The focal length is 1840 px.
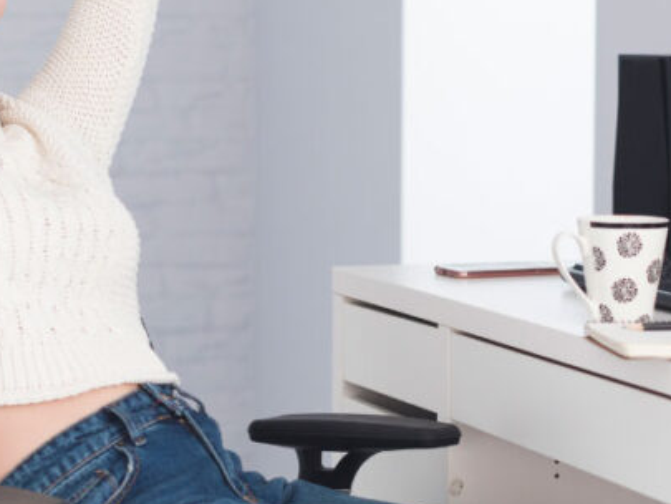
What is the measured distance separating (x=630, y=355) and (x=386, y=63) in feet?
6.12

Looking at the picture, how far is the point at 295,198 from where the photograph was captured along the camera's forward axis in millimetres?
3774

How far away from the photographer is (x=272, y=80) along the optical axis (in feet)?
12.8

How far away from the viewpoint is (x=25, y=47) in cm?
385

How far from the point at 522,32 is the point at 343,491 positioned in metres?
1.61

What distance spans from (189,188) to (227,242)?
15cm

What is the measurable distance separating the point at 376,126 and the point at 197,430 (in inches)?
67.7

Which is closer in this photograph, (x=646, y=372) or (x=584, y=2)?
(x=646, y=372)

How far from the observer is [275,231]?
390cm

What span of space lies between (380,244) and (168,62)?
2.77ft

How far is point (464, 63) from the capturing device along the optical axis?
129 inches

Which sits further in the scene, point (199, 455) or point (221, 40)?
point (221, 40)

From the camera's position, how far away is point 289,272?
3820mm

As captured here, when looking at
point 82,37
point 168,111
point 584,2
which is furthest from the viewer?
point 168,111

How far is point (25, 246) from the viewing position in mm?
1722

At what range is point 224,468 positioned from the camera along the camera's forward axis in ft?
5.56

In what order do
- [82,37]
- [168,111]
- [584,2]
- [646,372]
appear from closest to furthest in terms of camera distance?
[646,372], [82,37], [584,2], [168,111]

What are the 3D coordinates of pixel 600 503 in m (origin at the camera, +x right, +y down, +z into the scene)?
(0.30, 0.29, 2.09)

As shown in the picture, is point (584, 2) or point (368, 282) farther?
point (584, 2)

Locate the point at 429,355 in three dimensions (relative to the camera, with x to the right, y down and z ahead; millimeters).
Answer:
(102, 112, 1992)

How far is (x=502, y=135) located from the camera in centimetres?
332

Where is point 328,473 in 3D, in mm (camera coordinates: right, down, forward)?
(-7, 227, 1898)

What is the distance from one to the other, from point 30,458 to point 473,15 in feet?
5.97
